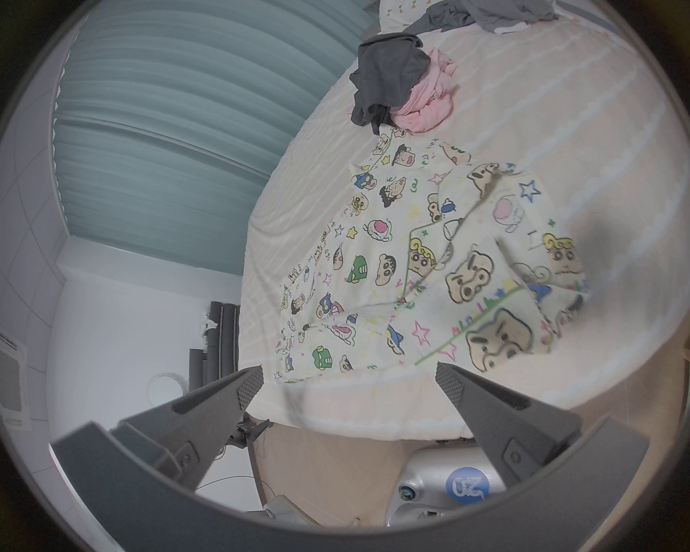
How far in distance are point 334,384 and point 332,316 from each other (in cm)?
13.1

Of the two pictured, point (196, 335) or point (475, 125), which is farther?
point (196, 335)

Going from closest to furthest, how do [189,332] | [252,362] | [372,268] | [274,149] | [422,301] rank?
[422,301] < [372,268] < [252,362] < [274,149] < [189,332]

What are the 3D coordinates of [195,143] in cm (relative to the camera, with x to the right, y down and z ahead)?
(-116.7, -103.3, 100.5)

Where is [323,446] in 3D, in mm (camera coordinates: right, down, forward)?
(-128, 1017, 867)

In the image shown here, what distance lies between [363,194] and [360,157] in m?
0.138

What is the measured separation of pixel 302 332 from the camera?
378mm

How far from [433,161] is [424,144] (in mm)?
42

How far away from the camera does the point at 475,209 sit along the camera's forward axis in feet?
0.602

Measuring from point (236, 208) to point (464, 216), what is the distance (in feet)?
6.491

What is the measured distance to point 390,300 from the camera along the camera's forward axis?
251mm

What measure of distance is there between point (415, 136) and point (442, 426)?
44.0 centimetres

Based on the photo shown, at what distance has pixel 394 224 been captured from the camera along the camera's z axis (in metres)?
0.279

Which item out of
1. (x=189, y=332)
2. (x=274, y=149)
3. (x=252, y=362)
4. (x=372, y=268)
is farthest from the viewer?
(x=189, y=332)

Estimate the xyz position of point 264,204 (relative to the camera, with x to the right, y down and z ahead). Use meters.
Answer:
(-0.523, -0.465, 1.113)

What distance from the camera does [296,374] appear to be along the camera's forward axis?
370 millimetres

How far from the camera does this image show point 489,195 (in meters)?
0.175

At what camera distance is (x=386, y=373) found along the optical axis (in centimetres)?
24.1

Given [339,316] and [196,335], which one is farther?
[196,335]

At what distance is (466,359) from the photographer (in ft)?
0.465

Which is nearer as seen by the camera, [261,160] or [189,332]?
[261,160]

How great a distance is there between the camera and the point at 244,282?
1090 mm

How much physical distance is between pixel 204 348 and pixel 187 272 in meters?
0.981
